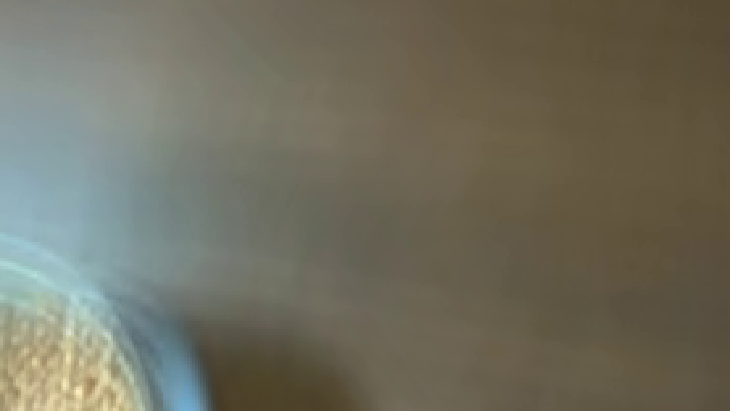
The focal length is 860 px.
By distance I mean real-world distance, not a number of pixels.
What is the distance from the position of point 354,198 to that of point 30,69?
195 mm

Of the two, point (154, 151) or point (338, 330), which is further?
point (154, 151)

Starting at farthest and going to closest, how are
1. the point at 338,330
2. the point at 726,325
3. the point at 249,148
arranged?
the point at 249,148
the point at 338,330
the point at 726,325

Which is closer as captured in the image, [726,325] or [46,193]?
[726,325]

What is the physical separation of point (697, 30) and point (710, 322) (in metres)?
0.13

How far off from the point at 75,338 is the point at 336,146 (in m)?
0.15

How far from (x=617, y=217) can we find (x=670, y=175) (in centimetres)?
2.9

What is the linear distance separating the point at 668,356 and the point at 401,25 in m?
0.19

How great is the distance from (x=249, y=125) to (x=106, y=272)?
0.10 meters

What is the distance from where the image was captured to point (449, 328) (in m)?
0.39

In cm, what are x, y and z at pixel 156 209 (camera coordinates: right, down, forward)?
(-10.4, 0.2, 42.3)

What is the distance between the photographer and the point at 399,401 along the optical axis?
0.38m

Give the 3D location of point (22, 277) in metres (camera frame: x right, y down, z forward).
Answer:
(-0.143, 0.030, 0.349)

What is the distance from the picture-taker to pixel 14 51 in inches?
17.99

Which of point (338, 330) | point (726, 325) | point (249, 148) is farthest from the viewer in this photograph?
point (249, 148)

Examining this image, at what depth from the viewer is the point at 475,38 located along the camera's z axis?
16.12 inches

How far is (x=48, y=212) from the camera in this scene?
0.43 m

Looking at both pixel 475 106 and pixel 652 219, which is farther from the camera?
pixel 475 106

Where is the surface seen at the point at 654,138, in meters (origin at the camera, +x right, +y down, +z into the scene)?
(0.128, -0.030, 0.385)

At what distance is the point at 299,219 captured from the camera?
0.41 meters

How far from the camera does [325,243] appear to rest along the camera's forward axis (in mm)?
403

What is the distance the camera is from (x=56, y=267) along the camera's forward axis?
427mm

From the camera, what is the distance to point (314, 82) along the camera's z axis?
1.379ft
